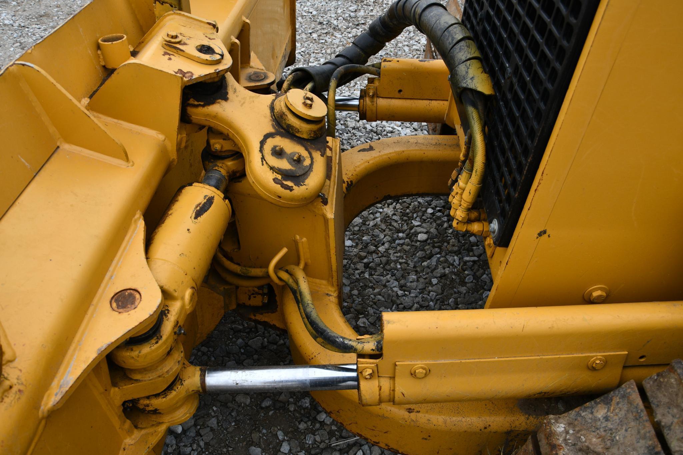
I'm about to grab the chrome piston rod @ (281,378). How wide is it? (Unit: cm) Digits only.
5.0
